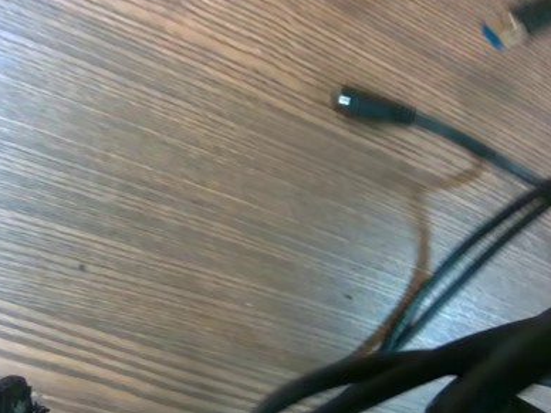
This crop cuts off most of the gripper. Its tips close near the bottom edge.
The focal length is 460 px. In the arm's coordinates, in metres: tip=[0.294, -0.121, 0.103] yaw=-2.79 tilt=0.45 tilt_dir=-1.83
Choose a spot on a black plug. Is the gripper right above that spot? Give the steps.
Black plug: pixel (361, 105)
Where the gripper would land: (187, 295)
Gap right in the picture ~ 0.082 m
Gap up in the picture ~ 0.087 m
Picture right, in the arm's axes = (cos(yaw), sin(yaw)) = (cos(-2.79), sin(-2.79)) = (-0.939, -0.344)
Picture up, in the arm's axes = (-sin(yaw), cos(yaw)) = (0.344, -0.939)
Move = gap right * picture right + gap up * picture up = 0.082 * (-0.939, -0.344) + 0.087 * (0.344, -0.939) = (-0.047, -0.110) m
Target = tip + move = (0.294, -0.121) + (-0.047, -0.110) = (0.247, -0.231) m
Distance to move = sqrt((-0.047)**2 + (-0.110)**2) = 0.120 m
Lined up (within 0.02 m)? 0.120 >= 0.02, so no
